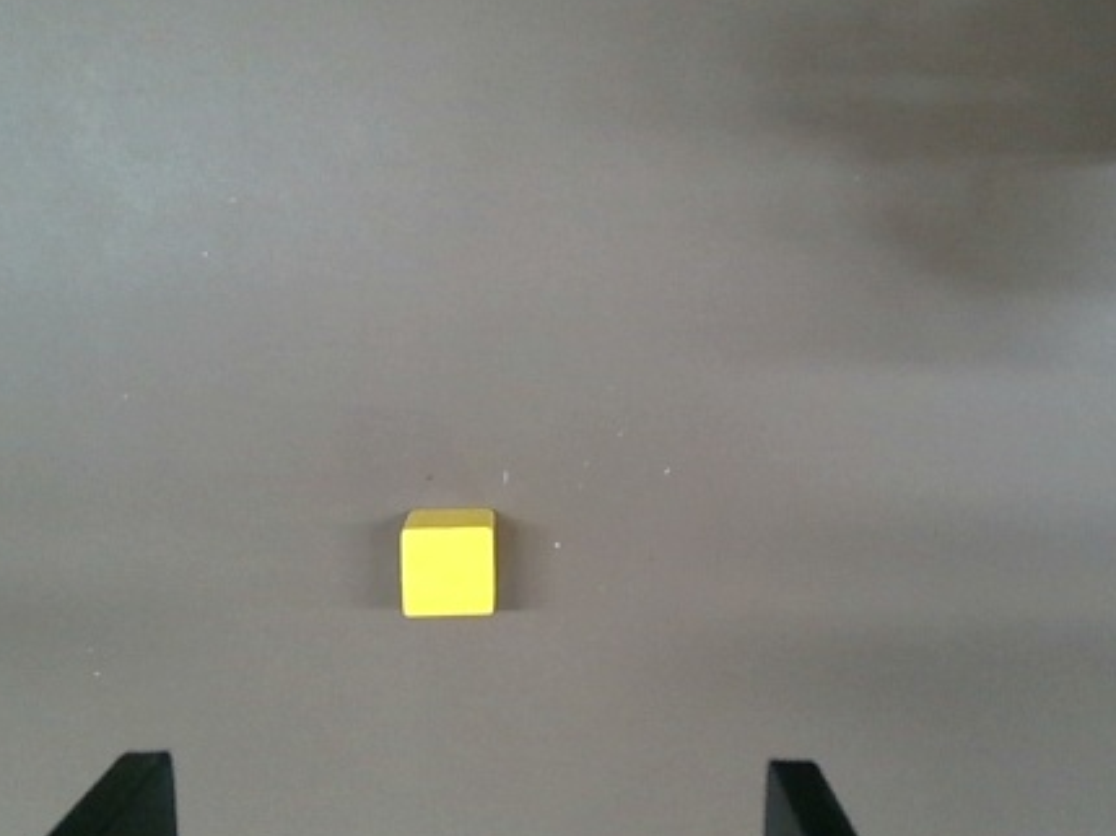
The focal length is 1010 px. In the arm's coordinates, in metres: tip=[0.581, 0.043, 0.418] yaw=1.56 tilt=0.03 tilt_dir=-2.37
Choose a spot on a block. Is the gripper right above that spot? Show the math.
Block: at (445, 567)
Going straight down, the gripper lands at: (536, 452)
Gap right in the image: about -0.048 m
Gap up in the image: about -0.055 m
Image right, in the arm's axes = (cos(yaw), sin(yaw)) = (cos(1.56), sin(1.56)) = (0.011, 1.000)
Image up, in the arm's axes = (-sin(yaw), cos(yaw)) = (-1.000, 0.011)
Move = gap right * image right + gap up * image up = -0.048 * (0.011, 1.000) + (-0.055) * (-1.000, 0.011) = (0.054, -0.049) m
New position = tip + move = (0.581, 0.043) + (0.054, -0.049) = (0.635, -0.006) m
Length of the move = sqrt(0.054^2 + (-0.049)^2) = 0.073 m
Lined up (within 0.02 m)? 0.073 >= 0.02, so no
